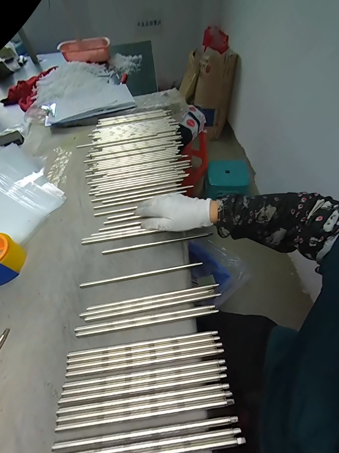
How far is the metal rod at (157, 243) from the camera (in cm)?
39.0
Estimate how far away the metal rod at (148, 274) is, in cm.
35.3
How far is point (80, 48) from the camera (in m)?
1.121
